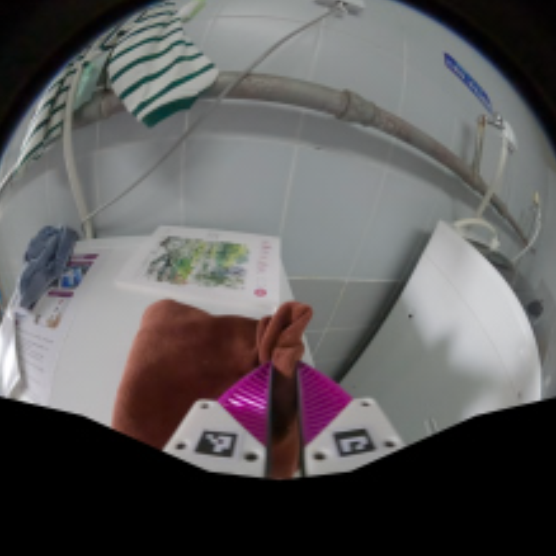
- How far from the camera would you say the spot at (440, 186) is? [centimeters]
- Maybe 42.3 cm.
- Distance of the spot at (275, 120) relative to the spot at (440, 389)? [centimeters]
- 61.9 cm
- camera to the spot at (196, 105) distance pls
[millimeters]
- Approximately 267 mm.
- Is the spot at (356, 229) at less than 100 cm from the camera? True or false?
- true
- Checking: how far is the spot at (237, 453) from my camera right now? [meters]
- Maybe 0.062 m.
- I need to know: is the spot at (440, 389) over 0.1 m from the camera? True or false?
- true
